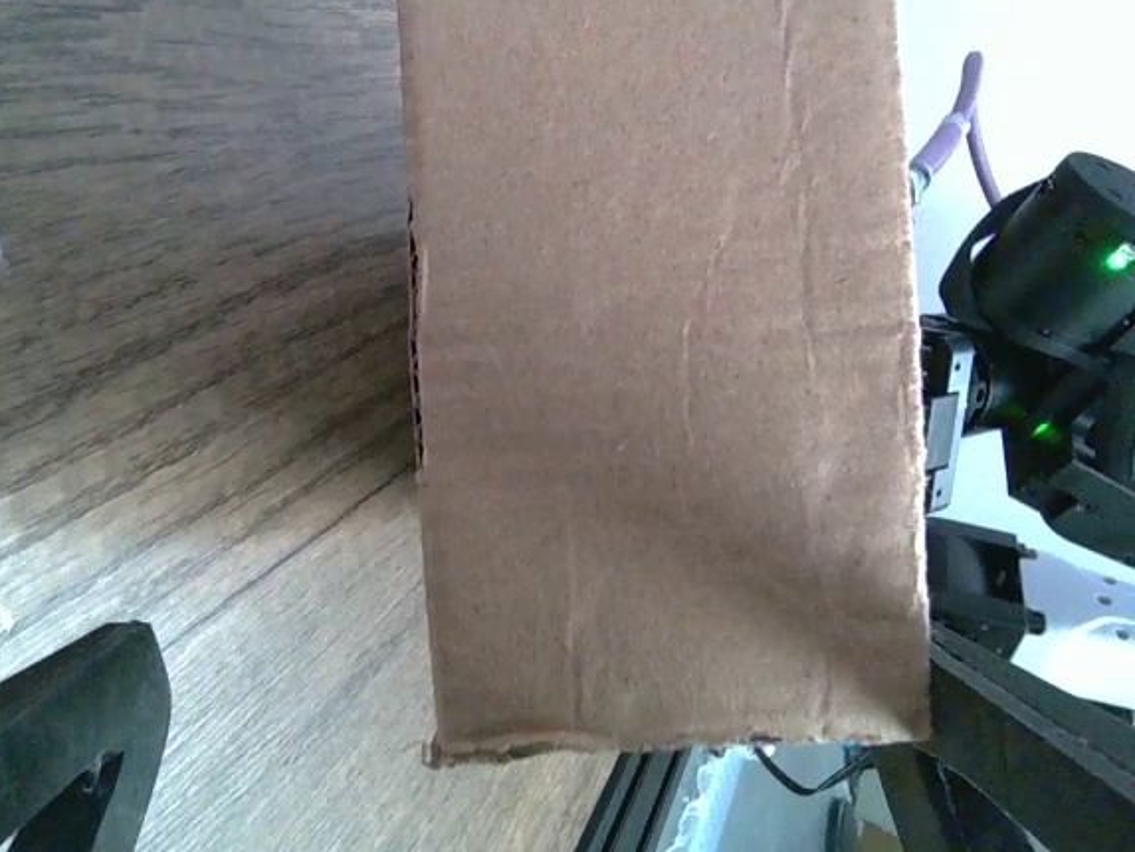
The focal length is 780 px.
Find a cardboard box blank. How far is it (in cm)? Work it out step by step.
Pixel: (666, 357)
Edge pixels: (415, 335), (915, 313)
Size in pixels = √((915 - 415)² + (335 - 313)²) = 500 px
Real size ≈ 5.0 cm
Distance from the camera = focal length · real size / size in pixels = 780 · 5.0 / 500 = 7.8 cm
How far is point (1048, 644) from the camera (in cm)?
37.7
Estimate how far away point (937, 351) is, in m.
0.263
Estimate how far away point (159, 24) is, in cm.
15.4
